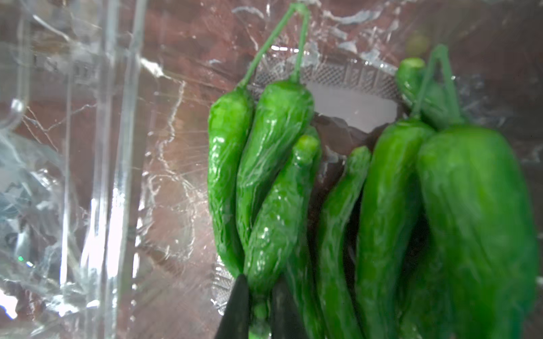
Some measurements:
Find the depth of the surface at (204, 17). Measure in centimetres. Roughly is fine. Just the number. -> 11
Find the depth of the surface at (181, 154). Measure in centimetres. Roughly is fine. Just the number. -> 12
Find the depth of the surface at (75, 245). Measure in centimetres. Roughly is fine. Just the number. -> 15
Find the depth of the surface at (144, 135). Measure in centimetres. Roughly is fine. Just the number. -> 12
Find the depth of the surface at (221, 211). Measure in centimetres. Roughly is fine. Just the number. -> 10
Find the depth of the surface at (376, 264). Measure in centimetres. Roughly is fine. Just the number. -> 9
